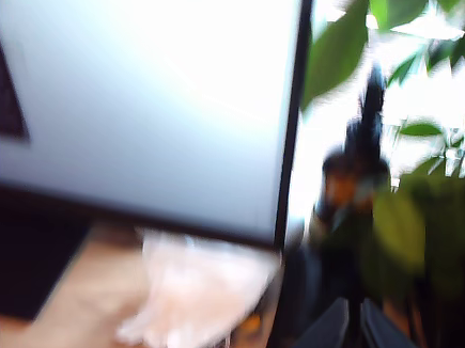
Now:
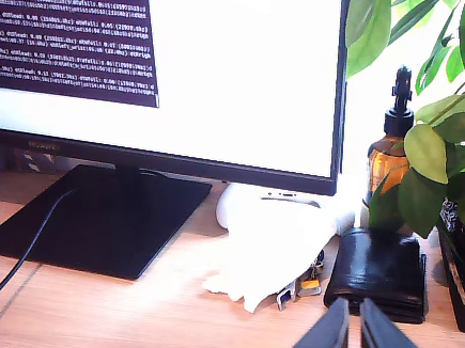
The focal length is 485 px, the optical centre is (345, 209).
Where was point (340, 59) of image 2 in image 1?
[292, 110]
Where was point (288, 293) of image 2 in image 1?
[222, 345]
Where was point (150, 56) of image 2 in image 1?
[5, 75]
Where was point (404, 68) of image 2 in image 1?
[376, 75]
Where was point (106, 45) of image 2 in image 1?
out of view
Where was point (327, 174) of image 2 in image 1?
[269, 237]
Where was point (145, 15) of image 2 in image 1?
out of view
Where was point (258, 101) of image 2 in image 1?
[174, 147]
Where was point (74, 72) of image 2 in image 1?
out of view
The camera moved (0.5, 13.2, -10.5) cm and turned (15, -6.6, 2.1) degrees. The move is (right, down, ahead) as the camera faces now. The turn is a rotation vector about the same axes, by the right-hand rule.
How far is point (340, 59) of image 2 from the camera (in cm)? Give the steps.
Match in image 1: (292, 110)
Lens distortion: small
Without the rotation = (292, 110) rotated by (-15, 6.6, -2.1) degrees = (348, 240)
Parallax in y = 240 - 59 = 181 px
Pixels from centre = 240 - 209 = 31 px
Depth = (focal length * move down - pixels from centre * move ahead) / parallax = (485 * 13.2 - 31 * (-10.5)) / 181 = (6402 - (-325.5)) / 181 = 6727.5 / 181 = 37.2 cm
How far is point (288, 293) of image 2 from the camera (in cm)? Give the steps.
Match in image 1: (222, 345)
Lens distortion: small
Without the rotation = (222, 345) rotated by (-15, 6.6, -2.1) degrees = (277, 495)
Parallax in y = 495 - 293 = 202 px
Pixels from centre = 495 - 209 = 286 px
Depth = (focal length * move down - pixels from centre * move ahead) / parallax = (485 * 13.2 - 286 * (-10.5)) / 202 = (6402 - (-3003)) / 202 = 9405 / 202 = 46.6 cm
